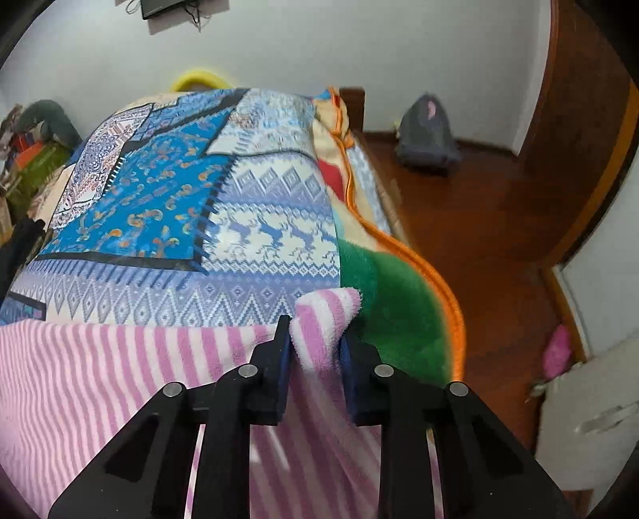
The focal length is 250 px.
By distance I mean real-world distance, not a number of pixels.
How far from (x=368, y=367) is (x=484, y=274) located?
3.006ft

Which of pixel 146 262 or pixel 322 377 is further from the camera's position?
pixel 146 262

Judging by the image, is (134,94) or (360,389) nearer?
(360,389)

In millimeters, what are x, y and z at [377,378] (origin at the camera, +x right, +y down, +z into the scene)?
(21, 37, 73)

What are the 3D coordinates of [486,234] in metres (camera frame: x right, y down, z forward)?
(0.749, -0.135, 0.858)

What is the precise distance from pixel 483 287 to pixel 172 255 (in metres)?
0.913

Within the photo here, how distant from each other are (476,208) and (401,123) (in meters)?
0.606

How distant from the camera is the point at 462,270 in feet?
2.533

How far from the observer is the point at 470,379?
0.560 metres

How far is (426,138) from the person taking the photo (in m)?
0.992

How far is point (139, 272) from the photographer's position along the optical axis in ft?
0.523

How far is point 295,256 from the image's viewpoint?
0.173 metres

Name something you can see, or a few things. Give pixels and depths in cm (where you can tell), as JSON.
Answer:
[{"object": "patchwork bedspread", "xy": [159, 200], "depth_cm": 19.8}, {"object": "pants", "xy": [120, 359]}]

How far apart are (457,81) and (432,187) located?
73.8cm

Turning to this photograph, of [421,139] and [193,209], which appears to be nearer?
[193,209]

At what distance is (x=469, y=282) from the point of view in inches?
29.19

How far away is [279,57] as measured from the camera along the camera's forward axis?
0.864 m

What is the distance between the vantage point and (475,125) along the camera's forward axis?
3.800 feet
